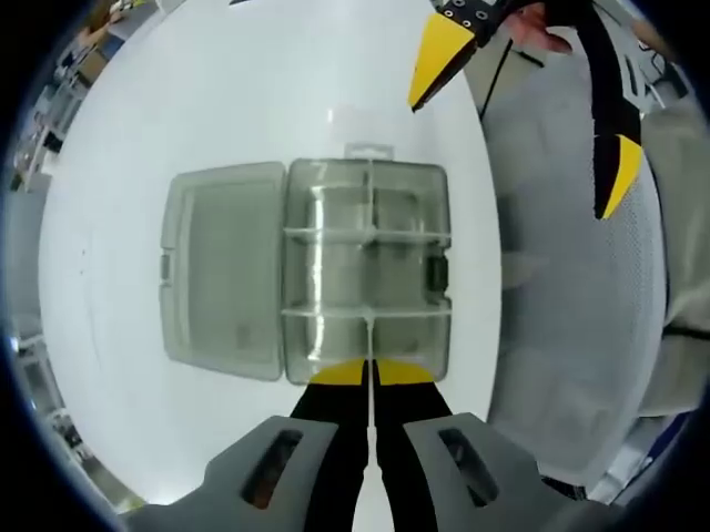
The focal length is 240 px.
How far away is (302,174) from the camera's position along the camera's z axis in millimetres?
166

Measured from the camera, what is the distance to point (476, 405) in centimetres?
19.8

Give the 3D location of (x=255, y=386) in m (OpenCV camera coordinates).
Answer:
(-0.104, 0.121, 0.182)

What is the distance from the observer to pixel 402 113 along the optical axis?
0.703ft

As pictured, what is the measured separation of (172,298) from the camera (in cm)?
15.3

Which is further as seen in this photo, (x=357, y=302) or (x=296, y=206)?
(x=357, y=302)

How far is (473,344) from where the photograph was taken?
0.202 metres

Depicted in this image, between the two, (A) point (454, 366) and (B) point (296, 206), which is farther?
(A) point (454, 366)

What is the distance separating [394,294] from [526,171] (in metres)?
0.204

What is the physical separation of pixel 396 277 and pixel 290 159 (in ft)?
0.484

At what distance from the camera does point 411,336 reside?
0.197 metres

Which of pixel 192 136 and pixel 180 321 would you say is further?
pixel 192 136

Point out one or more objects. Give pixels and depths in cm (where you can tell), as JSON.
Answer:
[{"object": "clear plastic compartment box", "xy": [367, 272]}, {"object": "white bench", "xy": [255, 89], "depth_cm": 20.4}]

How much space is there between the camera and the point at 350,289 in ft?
0.645

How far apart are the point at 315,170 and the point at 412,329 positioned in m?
0.154

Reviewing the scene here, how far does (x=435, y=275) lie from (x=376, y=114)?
172mm

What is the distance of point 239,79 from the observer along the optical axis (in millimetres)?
204

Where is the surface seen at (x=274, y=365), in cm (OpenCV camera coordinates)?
(-6.7, 7.8, 15.1)
